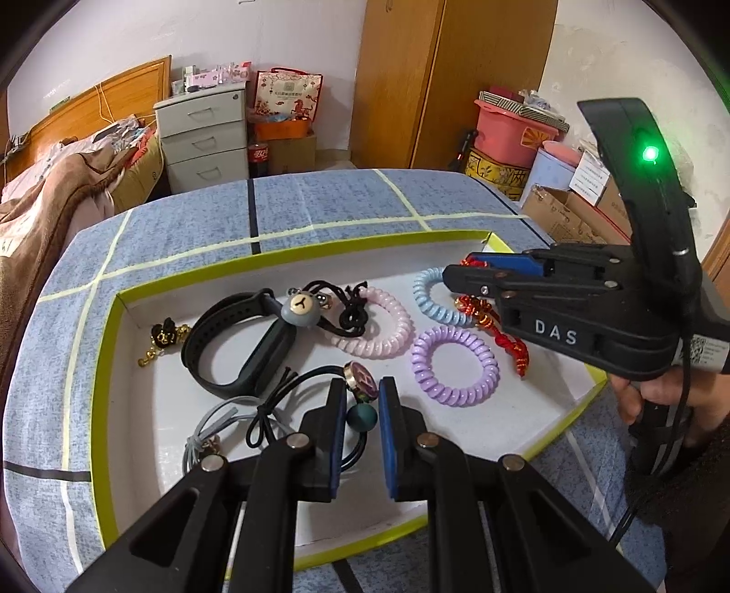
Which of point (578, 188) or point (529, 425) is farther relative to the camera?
point (578, 188)

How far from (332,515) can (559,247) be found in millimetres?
201

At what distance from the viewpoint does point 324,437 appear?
0.083m

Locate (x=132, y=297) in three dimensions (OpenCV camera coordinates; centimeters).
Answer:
(-13.9, -1.0, 12.9)

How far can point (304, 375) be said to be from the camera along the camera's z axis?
131 millimetres

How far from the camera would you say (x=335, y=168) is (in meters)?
1.509

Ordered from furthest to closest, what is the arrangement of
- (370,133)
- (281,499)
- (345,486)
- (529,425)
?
1. (370,133)
2. (529,425)
3. (345,486)
4. (281,499)

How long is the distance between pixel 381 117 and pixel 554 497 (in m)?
1.357

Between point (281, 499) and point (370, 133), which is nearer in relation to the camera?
point (281, 499)

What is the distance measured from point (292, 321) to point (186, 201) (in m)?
0.227

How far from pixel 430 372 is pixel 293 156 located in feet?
4.976

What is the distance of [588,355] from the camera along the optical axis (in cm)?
7.9

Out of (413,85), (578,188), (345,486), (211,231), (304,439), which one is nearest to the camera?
(304,439)

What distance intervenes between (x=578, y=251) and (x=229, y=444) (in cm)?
22.5

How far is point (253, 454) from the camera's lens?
0.369 feet

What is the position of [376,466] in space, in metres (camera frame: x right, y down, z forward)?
(0.007, 0.071, 0.117)

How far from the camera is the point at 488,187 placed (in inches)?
13.84

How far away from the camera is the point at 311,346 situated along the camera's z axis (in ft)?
0.505

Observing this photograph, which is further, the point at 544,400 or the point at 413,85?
the point at 413,85

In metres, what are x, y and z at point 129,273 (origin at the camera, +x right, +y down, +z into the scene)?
(-0.194, -0.034, 0.174)

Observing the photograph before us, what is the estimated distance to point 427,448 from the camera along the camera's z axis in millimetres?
75

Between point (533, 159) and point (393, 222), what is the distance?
3.152ft

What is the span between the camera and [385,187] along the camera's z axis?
0.291m
